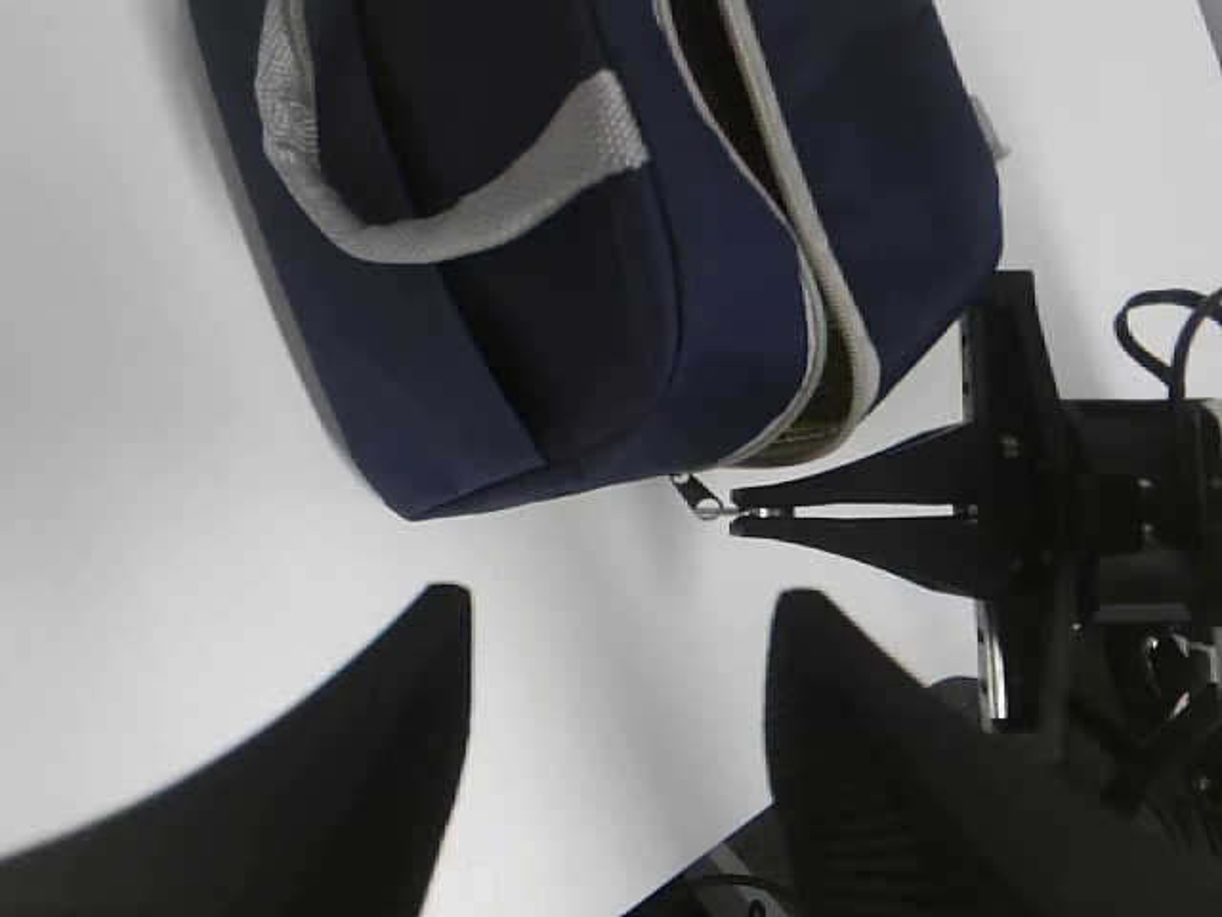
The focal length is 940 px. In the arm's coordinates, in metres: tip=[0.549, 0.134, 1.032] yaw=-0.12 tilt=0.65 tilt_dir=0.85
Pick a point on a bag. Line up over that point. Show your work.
Bag: at (596, 243)
Spot straight below the gripper: (342, 604)
Offset right in the picture ≈ 0.023 m
Offset up in the picture ≈ 0.084 m
Picture right, in the arm's axes = (cos(yaw), sin(yaw)) = (cos(-0.12), sin(-0.12)) = (0.993, -0.120)
Picture up, in the arm's axes = (-sin(yaw), cos(yaw)) = (0.120, 0.993)
Move = offset right × picture right + offset up × picture up = 0.023 × (0.993, -0.120) + 0.084 × (0.120, 0.993) = (0.033, 0.081) m
Goal = tip + move = (0.549, 0.134) + (0.033, 0.081) = (0.582, 0.215) m
Length of the move = √(0.033² + 0.081²) = 0.087 m
Lined up already (within 0.02 m)? 0.087 ≥ 0.02, so no
